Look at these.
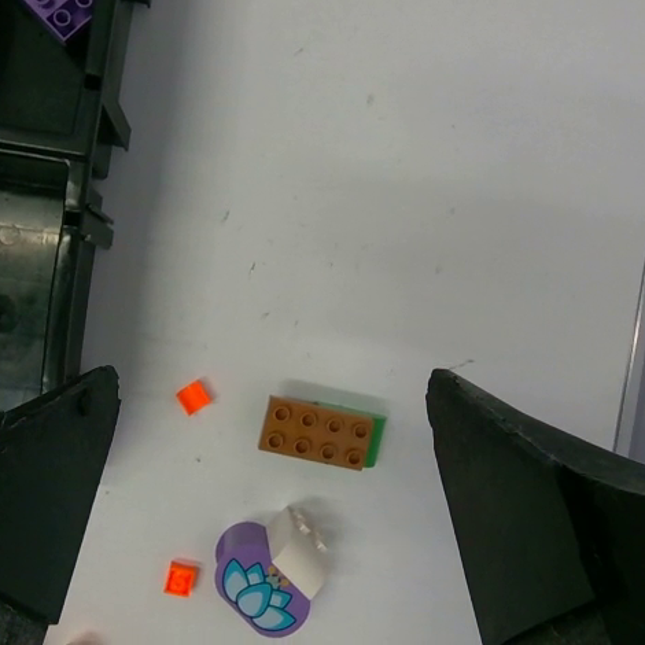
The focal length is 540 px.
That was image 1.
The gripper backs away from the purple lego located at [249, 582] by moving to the right.
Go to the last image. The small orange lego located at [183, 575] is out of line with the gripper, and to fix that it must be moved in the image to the right.
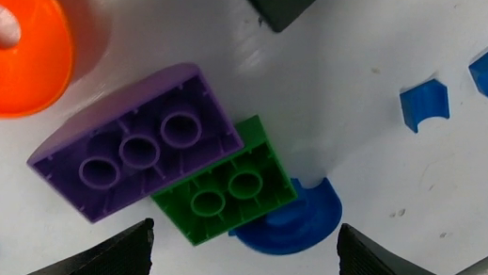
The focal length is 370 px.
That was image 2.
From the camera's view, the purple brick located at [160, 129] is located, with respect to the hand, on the left.
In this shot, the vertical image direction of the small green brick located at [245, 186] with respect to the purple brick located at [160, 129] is down.
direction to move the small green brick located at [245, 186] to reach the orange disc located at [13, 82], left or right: left
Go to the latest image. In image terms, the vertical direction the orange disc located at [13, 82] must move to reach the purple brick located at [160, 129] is down.
